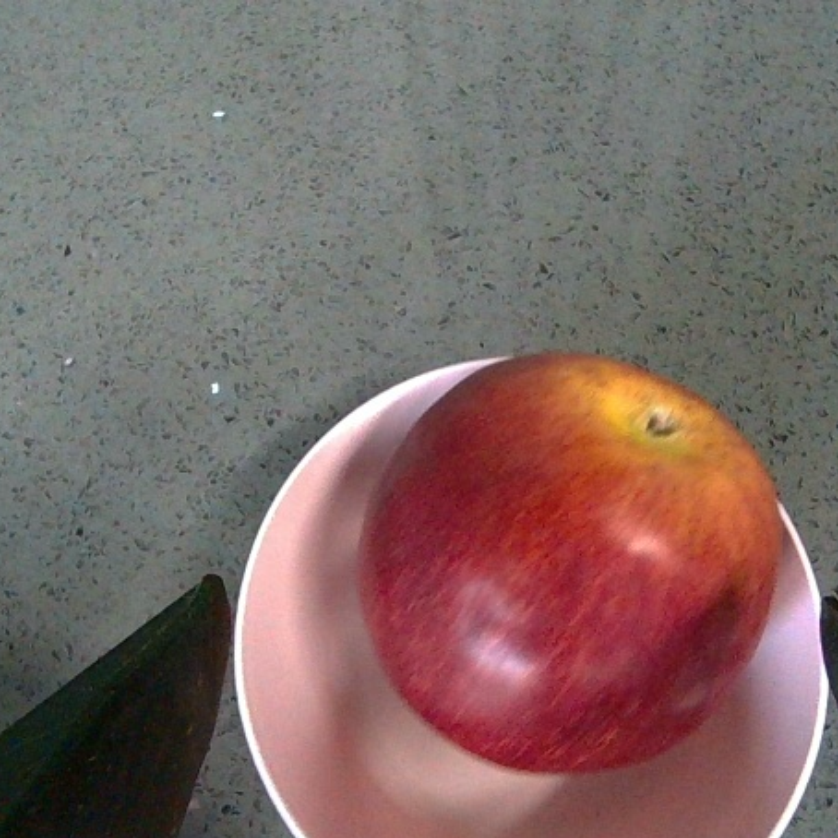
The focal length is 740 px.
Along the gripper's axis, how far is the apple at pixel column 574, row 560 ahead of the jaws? 0.011 meters
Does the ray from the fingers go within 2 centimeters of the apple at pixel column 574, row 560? yes
